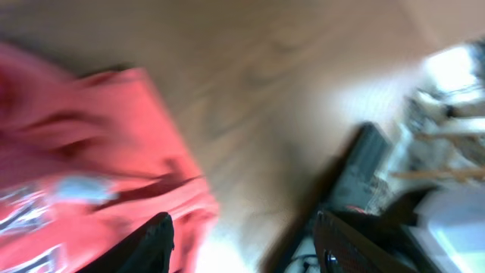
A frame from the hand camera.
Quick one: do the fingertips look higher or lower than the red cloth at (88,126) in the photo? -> Lower
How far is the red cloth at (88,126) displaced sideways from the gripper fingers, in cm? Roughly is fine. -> Left: 15 centimeters
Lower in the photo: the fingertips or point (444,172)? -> The fingertips
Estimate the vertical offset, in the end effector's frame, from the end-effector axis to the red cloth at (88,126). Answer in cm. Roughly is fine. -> Down: 2 centimeters
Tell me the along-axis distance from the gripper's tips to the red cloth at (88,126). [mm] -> 144 millimeters
